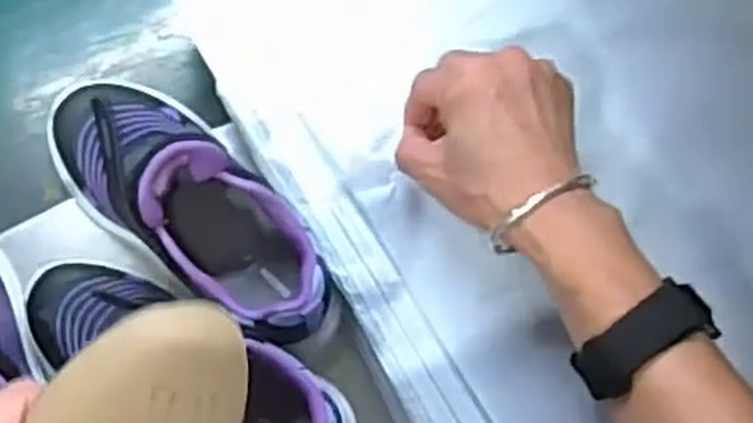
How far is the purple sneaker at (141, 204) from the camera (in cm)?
52.3
